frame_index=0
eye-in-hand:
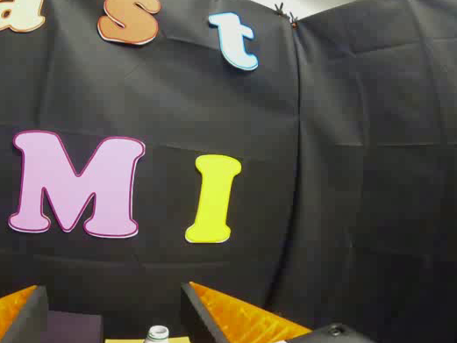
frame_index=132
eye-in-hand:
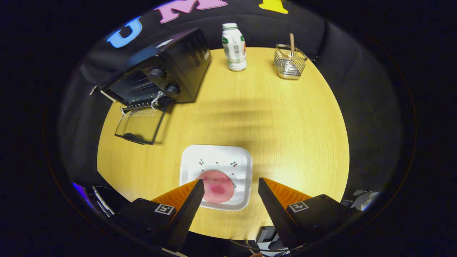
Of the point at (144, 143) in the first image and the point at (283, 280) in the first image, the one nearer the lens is the point at (144, 143) in the first image.
